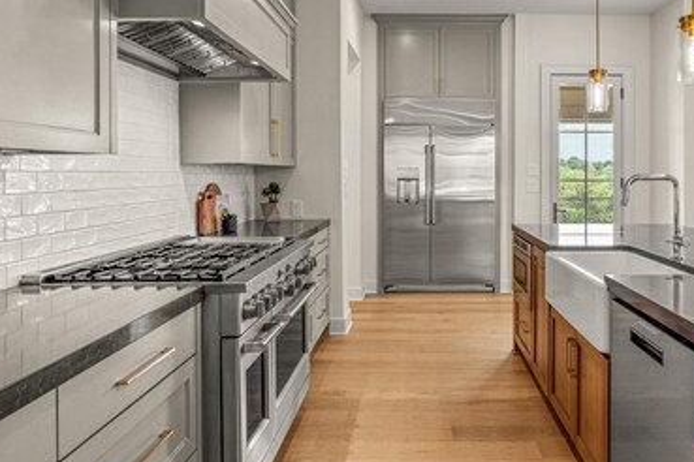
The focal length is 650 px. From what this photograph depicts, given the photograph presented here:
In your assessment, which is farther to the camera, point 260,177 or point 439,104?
point 439,104

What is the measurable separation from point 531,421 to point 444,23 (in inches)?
170

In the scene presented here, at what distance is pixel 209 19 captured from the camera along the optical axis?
203 centimetres

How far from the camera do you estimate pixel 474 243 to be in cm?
631

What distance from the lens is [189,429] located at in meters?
1.98

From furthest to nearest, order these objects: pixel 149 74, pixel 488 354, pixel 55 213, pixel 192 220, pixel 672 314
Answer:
1. pixel 488 354
2. pixel 192 220
3. pixel 149 74
4. pixel 55 213
5. pixel 672 314

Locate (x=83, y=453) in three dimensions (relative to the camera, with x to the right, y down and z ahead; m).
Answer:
(-0.50, 0.43, 1.36)

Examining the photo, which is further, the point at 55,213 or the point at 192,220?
the point at 192,220

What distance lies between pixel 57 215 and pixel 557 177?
5062 millimetres

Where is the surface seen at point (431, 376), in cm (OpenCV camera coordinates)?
(51, 85, 387)

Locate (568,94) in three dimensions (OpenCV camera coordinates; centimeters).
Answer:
(223, -137, 625)

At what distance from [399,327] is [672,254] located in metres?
2.85

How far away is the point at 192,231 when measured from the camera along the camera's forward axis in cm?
352

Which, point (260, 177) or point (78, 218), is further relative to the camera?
point (260, 177)

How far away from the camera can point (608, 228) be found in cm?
390

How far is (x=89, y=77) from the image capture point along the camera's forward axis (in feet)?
6.13

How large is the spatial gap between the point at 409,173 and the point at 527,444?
3.71 meters

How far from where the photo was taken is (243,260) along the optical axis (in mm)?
2510

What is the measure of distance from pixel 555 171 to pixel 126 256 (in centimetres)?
475

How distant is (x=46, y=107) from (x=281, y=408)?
4.88 ft

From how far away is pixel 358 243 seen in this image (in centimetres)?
603

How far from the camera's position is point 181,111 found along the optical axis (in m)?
3.33

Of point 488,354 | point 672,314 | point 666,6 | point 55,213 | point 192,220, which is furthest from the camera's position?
point 666,6
